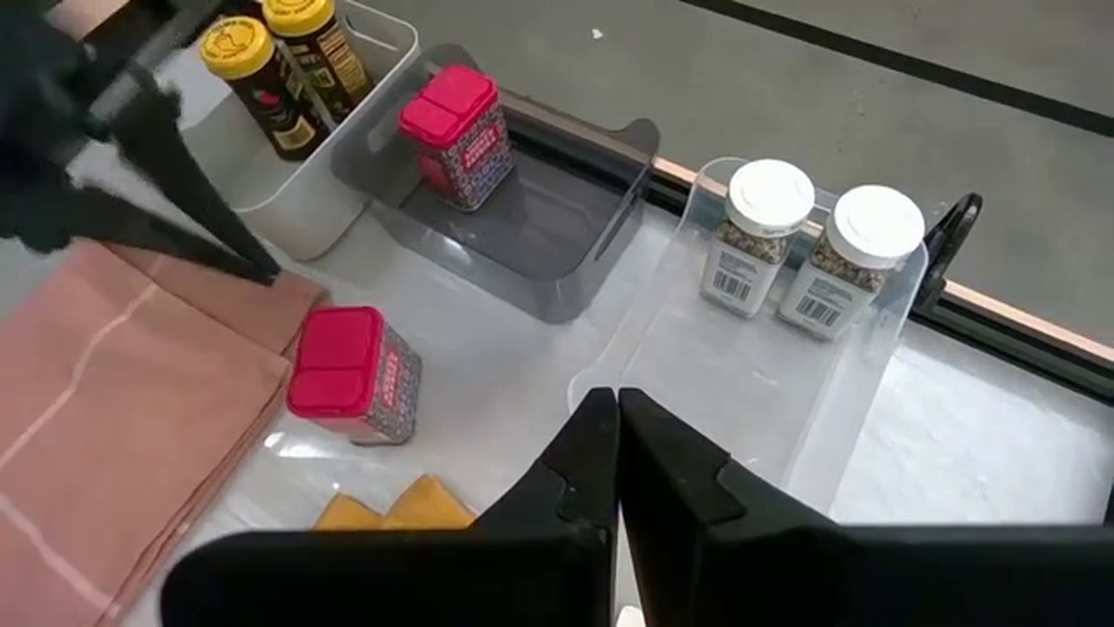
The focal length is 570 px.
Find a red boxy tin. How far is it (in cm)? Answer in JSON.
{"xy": [449, 121], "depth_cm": 37.8}
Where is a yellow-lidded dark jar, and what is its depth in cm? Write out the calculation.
Pixel: (322, 67)
Opposite edges: (299, 64), (343, 33)
Span in the image = sqrt((343 - 299)**2 + (64 - 33)**2) = 54 px
Actual span ~ 4.2 cm
Depth = focal length * actual span / span in the image = 570 * 4.2 / 54 = 44.3 cm
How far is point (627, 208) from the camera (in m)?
0.375
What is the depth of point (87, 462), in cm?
37.8
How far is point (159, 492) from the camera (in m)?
0.364
